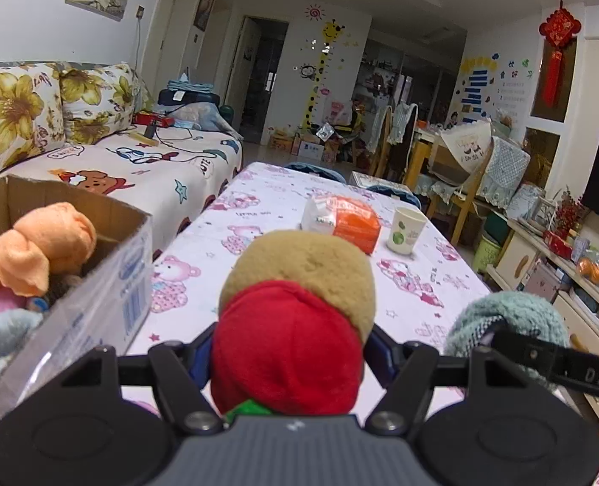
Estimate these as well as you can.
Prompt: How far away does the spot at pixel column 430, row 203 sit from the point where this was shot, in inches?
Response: 84.2 in

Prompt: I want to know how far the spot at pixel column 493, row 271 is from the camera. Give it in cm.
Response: 161.4 cm

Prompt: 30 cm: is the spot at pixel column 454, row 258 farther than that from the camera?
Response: yep

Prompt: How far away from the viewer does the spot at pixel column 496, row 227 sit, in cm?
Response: 168.6 cm

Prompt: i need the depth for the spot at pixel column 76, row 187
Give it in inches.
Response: 9.3 in

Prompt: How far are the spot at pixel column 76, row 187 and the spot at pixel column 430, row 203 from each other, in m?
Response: 2.231 m

